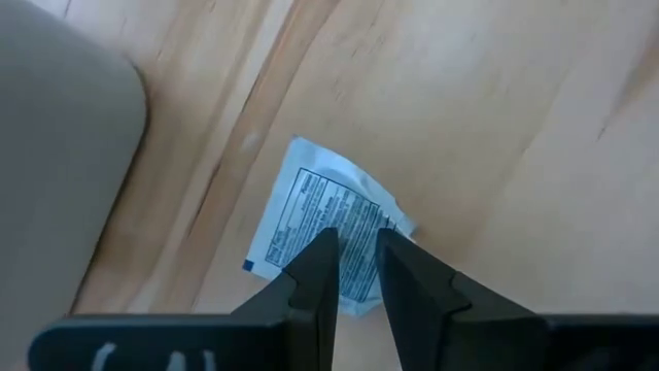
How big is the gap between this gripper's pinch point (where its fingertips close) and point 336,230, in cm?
1.2

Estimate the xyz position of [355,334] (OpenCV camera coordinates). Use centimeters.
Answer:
(0.8, 5.0, 11.5)

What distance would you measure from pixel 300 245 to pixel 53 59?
0.283 feet

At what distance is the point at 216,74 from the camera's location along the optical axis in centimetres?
11.5

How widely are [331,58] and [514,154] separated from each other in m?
0.065

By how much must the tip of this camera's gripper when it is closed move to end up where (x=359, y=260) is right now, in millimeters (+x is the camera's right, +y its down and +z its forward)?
(-1, 5, 3)

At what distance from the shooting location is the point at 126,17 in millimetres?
119

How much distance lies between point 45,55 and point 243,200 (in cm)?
6.5

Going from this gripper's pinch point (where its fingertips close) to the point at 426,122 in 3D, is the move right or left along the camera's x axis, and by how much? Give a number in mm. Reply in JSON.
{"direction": "right", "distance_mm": 20}

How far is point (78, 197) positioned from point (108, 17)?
0.217 feet

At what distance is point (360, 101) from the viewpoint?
10.8 centimetres

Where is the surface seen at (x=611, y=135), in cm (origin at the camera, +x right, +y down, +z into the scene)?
(8.3, -1.6, 9.8)

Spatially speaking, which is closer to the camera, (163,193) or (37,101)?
(37,101)

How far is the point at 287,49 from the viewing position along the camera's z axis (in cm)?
11.1

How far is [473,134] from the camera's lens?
10.4 centimetres

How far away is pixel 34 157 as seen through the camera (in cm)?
8.7

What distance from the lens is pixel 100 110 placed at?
0.335 ft

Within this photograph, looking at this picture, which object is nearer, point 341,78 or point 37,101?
point 37,101

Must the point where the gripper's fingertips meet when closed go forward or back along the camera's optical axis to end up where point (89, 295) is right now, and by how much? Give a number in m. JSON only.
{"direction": "forward", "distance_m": 0.021}

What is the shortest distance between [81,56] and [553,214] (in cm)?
14.7

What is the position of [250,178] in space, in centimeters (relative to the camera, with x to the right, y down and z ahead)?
(-2.8, -0.3, 11.6)

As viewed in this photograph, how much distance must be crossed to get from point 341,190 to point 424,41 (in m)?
0.054

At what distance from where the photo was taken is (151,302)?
0.126 meters

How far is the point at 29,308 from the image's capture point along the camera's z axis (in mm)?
111

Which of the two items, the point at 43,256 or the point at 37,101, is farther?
the point at 43,256
